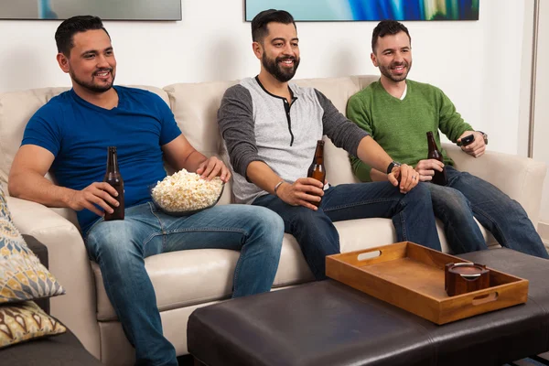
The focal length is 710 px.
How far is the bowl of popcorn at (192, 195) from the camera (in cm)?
241.0
